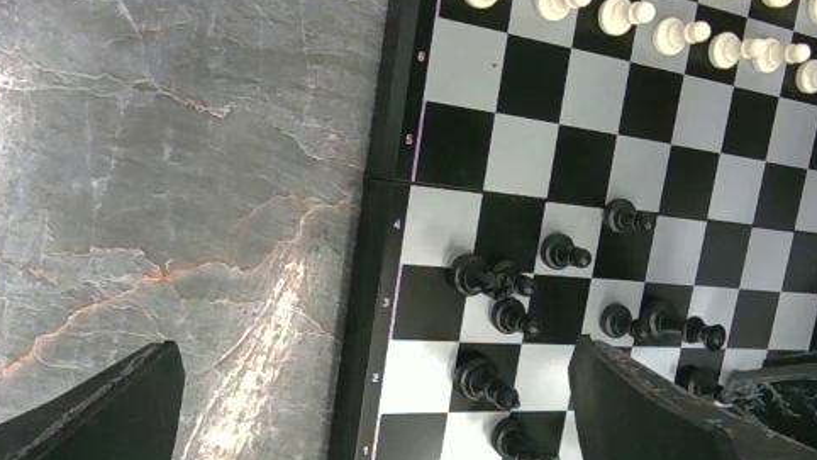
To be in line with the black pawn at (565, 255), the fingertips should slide 8.1 centimetres to the right.
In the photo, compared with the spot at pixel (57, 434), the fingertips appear higher.
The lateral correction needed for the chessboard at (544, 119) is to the right.
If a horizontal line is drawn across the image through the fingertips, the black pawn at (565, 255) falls above it.
